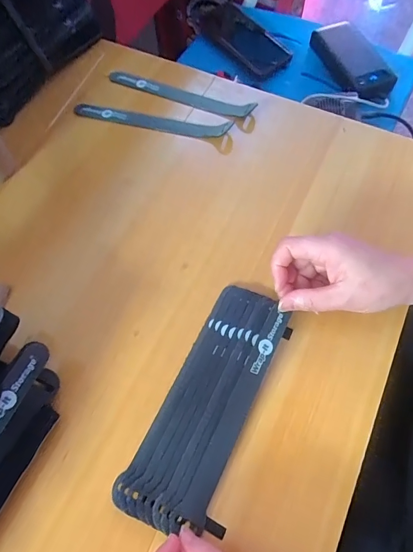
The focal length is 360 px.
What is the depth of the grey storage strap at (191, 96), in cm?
45.6
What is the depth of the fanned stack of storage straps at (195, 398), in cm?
30.3
